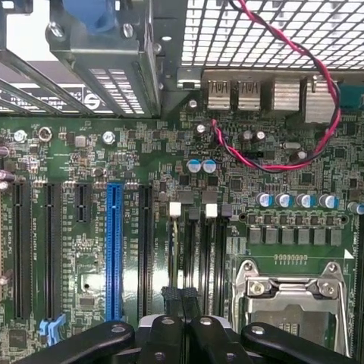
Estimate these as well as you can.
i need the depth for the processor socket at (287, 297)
19.4 centimeters.
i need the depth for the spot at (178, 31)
11.6 centimeters.
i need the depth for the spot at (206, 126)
19.6 centimeters.
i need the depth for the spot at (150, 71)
10.6 centimeters.
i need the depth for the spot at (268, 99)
17.7 centimeters.
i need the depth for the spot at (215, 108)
17.9 centimeters.
